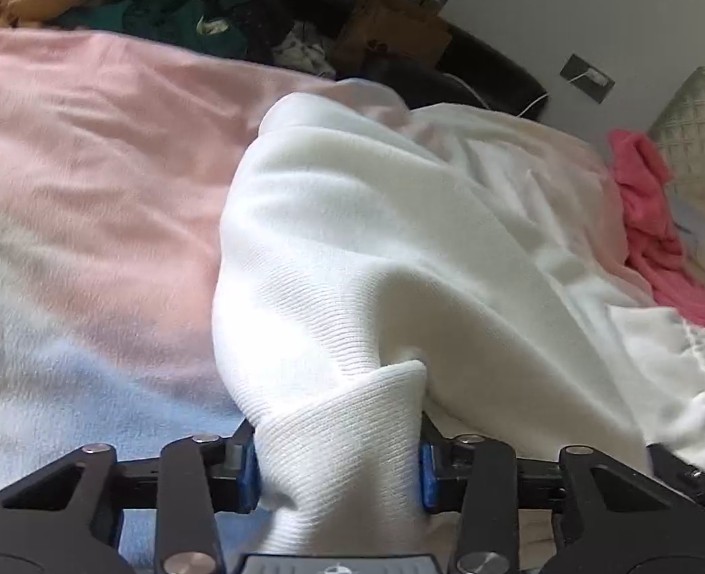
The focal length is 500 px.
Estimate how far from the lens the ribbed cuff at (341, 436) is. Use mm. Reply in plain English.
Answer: It's roughly 102mm from the lens.
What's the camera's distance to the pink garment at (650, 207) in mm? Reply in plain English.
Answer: Depth: 647mm.
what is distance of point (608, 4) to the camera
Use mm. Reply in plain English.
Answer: The camera is 1167mm from point (608, 4).
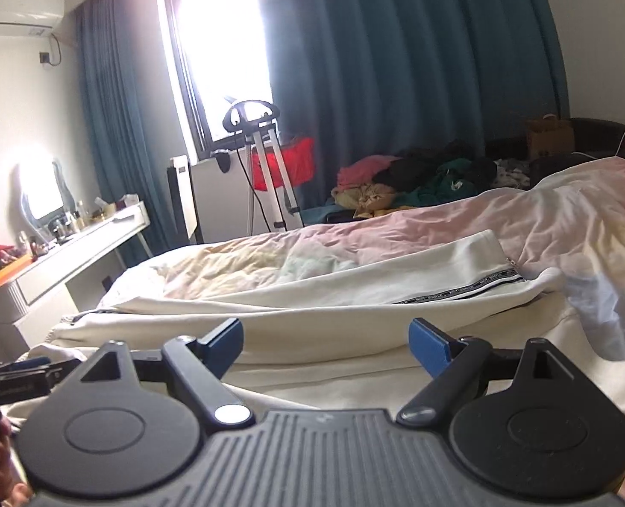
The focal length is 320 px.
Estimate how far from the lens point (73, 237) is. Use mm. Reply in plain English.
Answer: It's roughly 1322mm from the lens.
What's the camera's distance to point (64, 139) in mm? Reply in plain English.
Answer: Depth: 1540mm.
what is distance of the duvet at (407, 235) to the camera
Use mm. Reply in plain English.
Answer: The camera is 628mm from the duvet at (407, 235).
